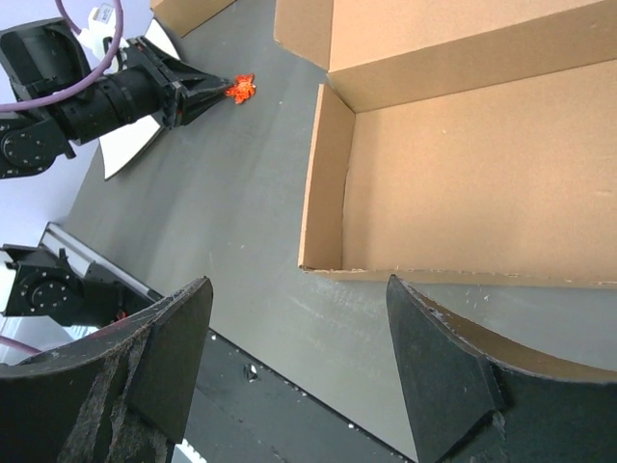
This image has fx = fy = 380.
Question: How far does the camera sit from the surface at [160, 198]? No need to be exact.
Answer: 0.55 meters

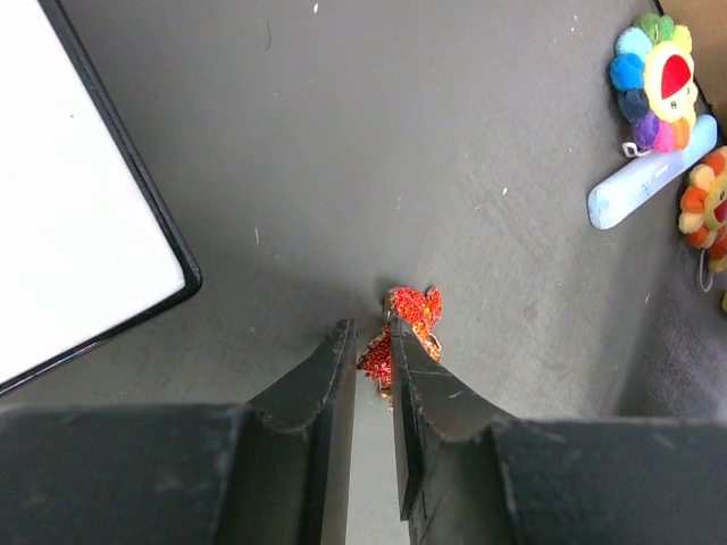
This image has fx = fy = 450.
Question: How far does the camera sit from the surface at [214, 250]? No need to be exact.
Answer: 0.12 meters

